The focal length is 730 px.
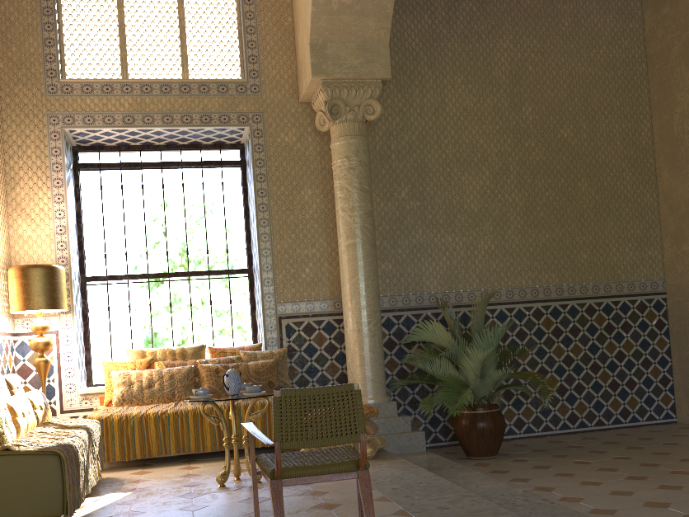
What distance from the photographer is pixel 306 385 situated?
1142cm

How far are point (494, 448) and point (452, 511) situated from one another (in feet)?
15.0

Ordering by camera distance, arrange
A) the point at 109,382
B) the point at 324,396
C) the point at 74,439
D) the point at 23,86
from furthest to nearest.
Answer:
1. the point at 23,86
2. the point at 109,382
3. the point at 74,439
4. the point at 324,396

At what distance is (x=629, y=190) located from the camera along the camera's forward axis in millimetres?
13097

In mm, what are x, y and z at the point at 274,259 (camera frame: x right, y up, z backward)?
(-1115, -17, -11548)

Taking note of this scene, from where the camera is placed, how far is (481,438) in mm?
10302

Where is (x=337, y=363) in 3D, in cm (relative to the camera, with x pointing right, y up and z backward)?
(-11, -167, -1157)

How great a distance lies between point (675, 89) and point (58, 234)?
1033 centimetres

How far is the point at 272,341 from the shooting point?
448 inches

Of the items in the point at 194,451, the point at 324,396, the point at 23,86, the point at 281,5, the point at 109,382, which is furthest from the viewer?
the point at 281,5

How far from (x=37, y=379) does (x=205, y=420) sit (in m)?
2.80

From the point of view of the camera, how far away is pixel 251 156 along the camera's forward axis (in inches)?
460

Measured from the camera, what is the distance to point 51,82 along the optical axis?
438 inches

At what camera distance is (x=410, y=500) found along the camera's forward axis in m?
6.57

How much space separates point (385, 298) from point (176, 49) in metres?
5.18

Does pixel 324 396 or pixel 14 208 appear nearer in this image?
pixel 324 396

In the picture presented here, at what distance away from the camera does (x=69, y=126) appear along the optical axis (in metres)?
11.1

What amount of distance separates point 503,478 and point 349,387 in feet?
15.7

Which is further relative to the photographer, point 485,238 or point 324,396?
point 485,238

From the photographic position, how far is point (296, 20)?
11.9 m

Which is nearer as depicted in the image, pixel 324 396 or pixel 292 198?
pixel 324 396

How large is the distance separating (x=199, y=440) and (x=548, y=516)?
16.4ft

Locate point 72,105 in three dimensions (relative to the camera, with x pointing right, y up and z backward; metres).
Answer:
(-4.12, 2.29, -11.16)
